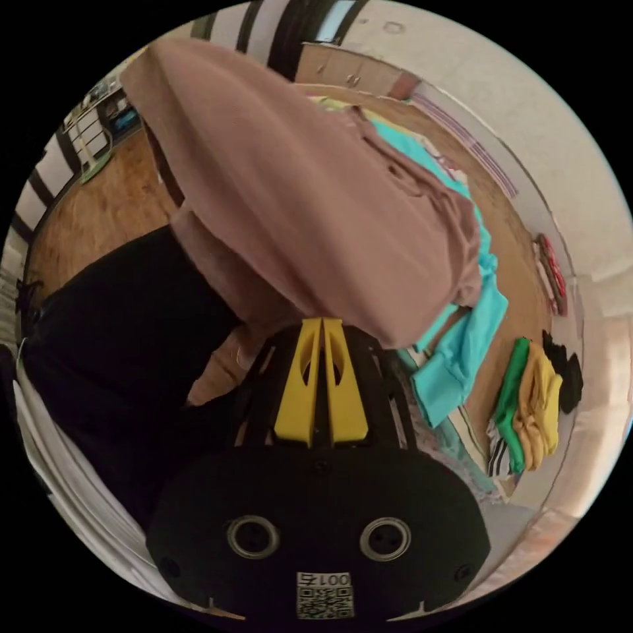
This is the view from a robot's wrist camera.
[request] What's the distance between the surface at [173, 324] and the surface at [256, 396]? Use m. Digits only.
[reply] 0.142
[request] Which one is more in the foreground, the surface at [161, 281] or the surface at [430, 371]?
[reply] surface at [161, 281]
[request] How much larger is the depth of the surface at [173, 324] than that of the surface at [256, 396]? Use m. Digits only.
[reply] 0.078
